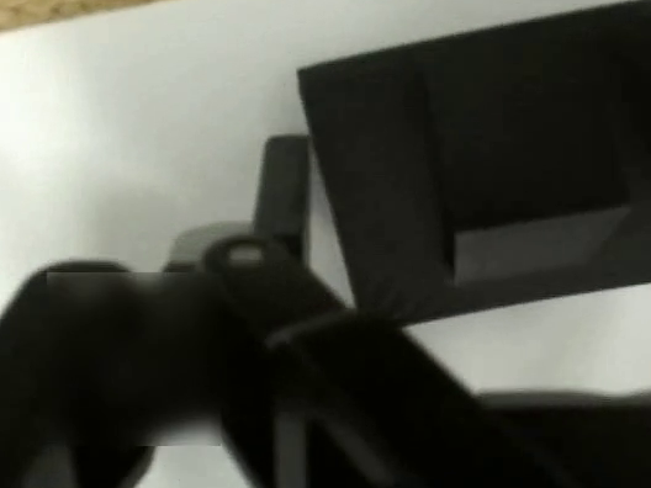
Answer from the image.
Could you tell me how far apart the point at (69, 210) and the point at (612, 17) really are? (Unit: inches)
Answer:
4.0in
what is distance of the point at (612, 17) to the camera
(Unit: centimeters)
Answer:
14.2cm
